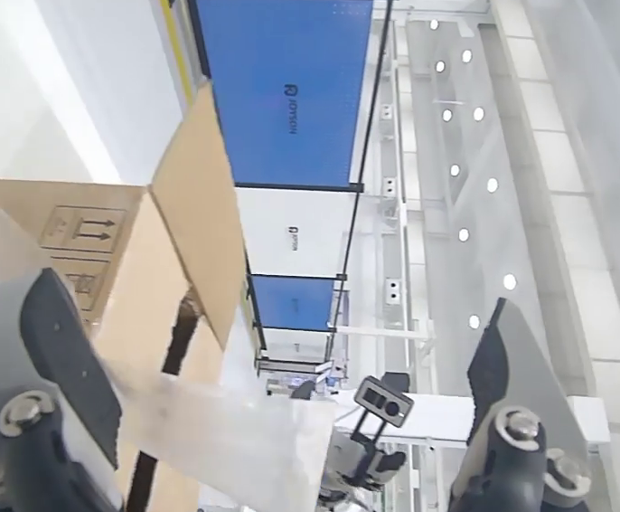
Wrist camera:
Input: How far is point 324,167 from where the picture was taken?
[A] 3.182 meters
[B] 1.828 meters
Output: [A]
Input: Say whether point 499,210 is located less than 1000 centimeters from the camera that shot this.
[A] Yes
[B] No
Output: [A]
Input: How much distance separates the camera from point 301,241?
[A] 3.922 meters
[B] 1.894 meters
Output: [A]
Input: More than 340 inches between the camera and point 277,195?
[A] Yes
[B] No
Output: [B]
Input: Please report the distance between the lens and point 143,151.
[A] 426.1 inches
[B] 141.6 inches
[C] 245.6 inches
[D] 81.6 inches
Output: [D]
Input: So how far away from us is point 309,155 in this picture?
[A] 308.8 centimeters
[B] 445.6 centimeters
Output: [A]
